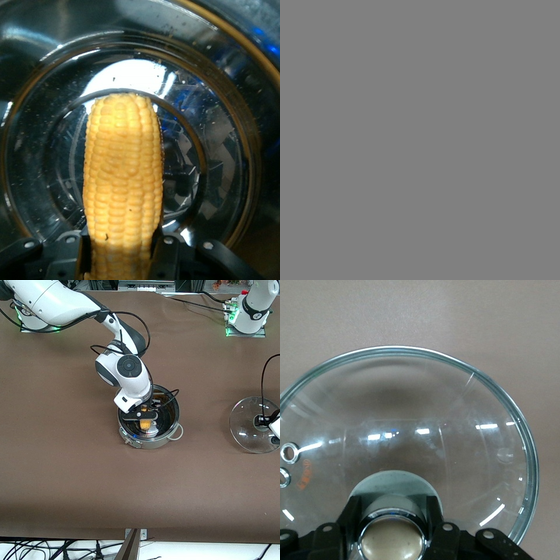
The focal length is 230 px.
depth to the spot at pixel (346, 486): 23.2 cm
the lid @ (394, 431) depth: 23.0 cm
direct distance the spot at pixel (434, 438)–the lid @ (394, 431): 4.2 cm
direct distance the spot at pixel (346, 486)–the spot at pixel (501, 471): 16.4 cm
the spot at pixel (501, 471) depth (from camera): 24.2 cm
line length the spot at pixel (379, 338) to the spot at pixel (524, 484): 20.8 cm
